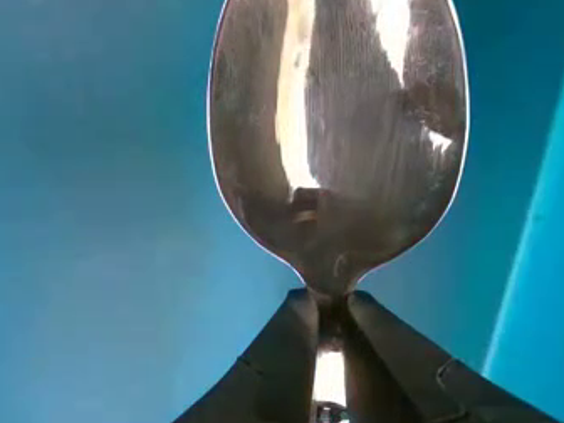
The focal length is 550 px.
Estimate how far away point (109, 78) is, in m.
0.12
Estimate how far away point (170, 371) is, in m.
0.15
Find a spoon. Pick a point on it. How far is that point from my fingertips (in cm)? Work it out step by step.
Where the fingertips would meet: at (340, 318), depth ≈ 10.9 cm
Spoon: at (341, 96), depth ≈ 9.6 cm
Ahead = object depth - fingertip depth = 9.6 - 10.9 = -1.3 cm
Right of the fingertips ≈ -0.1 cm
Down from the fingertips ≈ -4.1 cm
Total distance = √(ahead² + right² + down²) = √((-1.3)² + (-0.1)² + (-4.1)²) = 4.3 cm
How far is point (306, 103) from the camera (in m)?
0.10
